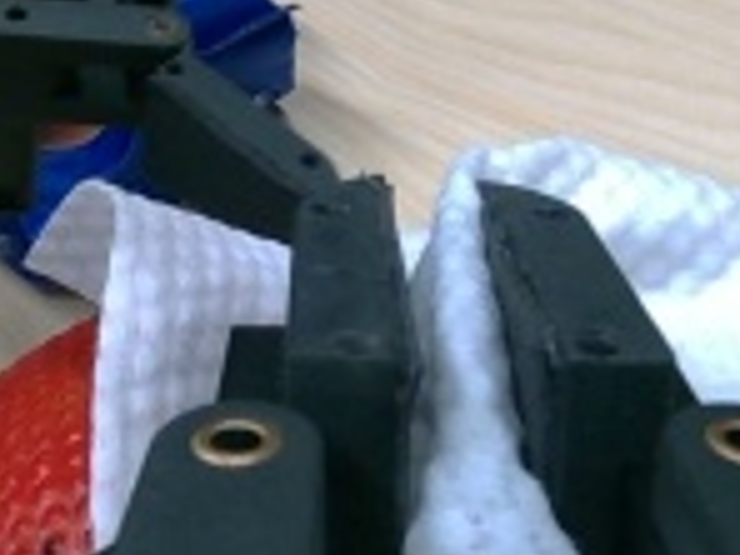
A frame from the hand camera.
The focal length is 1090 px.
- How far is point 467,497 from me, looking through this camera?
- 8.3 centimeters.
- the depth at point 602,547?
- 8.2 centimeters.
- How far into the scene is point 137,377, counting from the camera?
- 9.4 centimeters.
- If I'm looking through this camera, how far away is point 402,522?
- 8.1 centimeters.
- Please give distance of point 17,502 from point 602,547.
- 5.2 centimeters.
